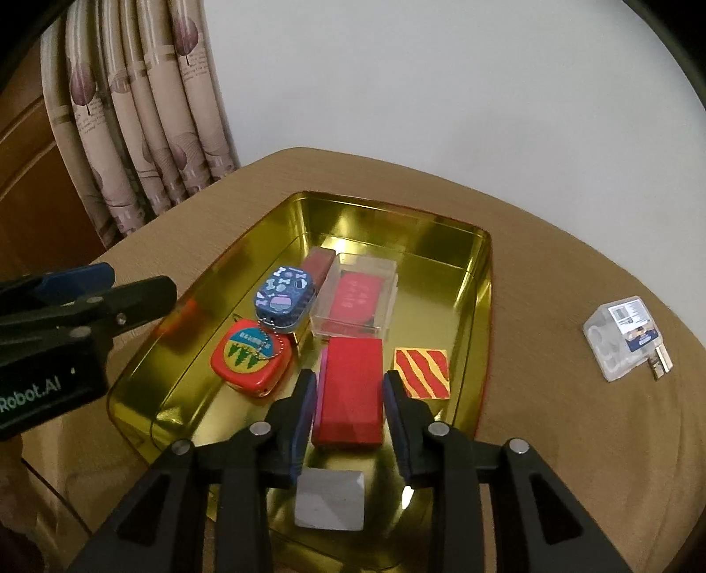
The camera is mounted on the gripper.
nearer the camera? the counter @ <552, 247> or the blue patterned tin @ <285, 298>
the blue patterned tin
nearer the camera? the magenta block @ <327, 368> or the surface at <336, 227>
the magenta block @ <327, 368>
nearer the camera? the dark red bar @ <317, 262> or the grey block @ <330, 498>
the grey block
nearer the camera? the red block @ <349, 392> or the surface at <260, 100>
the red block @ <349, 392>
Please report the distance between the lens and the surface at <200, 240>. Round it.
28 centimeters
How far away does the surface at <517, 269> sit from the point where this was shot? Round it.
22 centimeters
